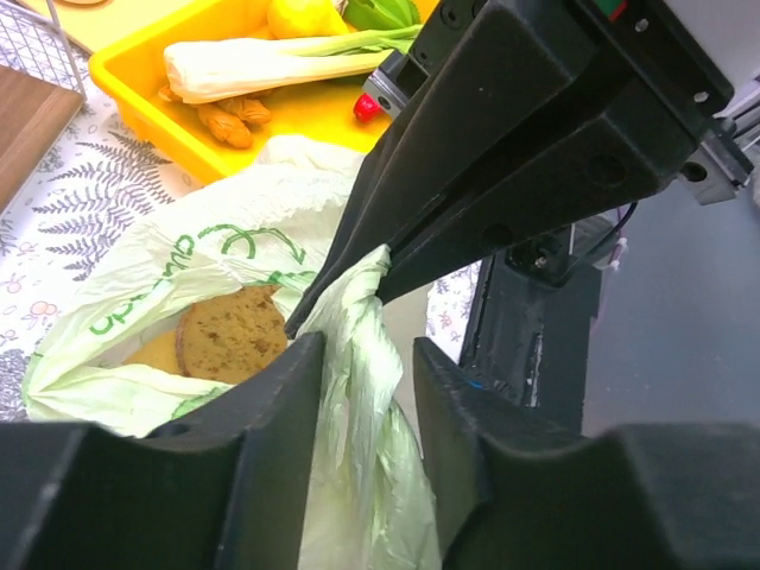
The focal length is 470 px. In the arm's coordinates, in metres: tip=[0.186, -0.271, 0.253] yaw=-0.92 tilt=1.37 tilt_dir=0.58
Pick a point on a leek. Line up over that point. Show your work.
Leek: at (207, 71)
Going straight down, the gripper lands at: (278, 450)
Offset right in the picture ≈ -0.095 m
Offset up in the picture ≈ 0.285 m
Picture right, in the arm's axes = (cos(yaw), sin(yaw)) = (cos(-0.92), sin(-0.92)) = (0.606, -0.796)
Picture up, in the arm's axes = (-sin(yaw), cos(yaw)) = (0.796, 0.606)
Move = offset right × picture right + offset up × picture up = -0.095 × (0.606, -0.796) + 0.285 × (0.796, 0.606) = (0.169, 0.248) m
Target = tip + move = (0.186, -0.271) + (0.169, 0.248) = (0.355, -0.023) m
Distance to move = √(0.169² + 0.248²) = 0.300 m
Already lined up (within 0.02 m)? 0.300 ≥ 0.02, so no
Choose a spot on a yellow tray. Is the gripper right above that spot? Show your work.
Yellow tray: at (127, 70)
Going straight down, the gripper lands at: (278, 450)
Offset right in the picture ≈ -0.159 m
Offset up in the picture ≈ 0.286 m
Picture right, in the arm's axes = (cos(yaw), sin(yaw)) = (cos(-0.92), sin(-0.92)) = (0.606, -0.796)
Picture up, in the arm's axes = (-sin(yaw), cos(yaw)) = (0.796, 0.606)
Move = offset right × picture right + offset up × picture up = -0.159 × (0.606, -0.796) + 0.286 × (0.796, 0.606) = (0.131, 0.300) m
Target = tip + move = (0.186, -0.271) + (0.131, 0.300) = (0.317, 0.029) m
Distance to move = √(0.131² + 0.300²) = 0.327 m
Lined up (within 0.02 m)? 0.327 ≥ 0.02, so no
